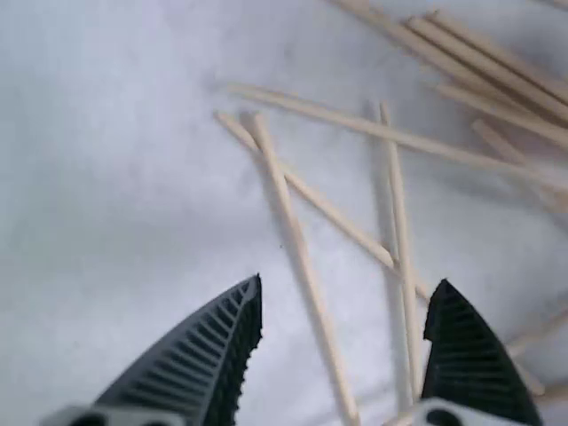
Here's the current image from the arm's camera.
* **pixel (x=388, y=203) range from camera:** 0.180 m
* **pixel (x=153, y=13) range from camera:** 0.186 m
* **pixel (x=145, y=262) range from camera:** 0.192 m
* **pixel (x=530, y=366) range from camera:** 0.183 m
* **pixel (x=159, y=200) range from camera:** 0.189 m
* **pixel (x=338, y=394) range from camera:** 0.191 m
